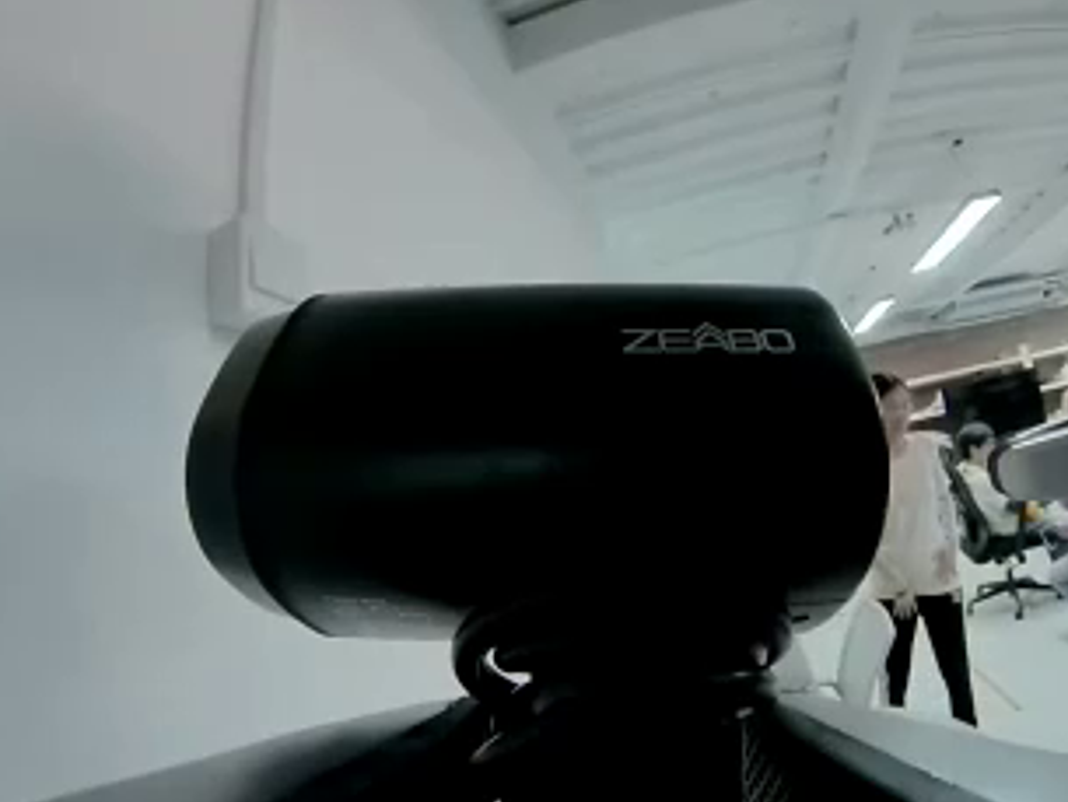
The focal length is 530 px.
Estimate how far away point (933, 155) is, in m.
2.37
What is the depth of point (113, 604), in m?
0.25
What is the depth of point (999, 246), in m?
3.60
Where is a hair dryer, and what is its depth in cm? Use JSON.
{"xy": [544, 467], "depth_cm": 9.6}
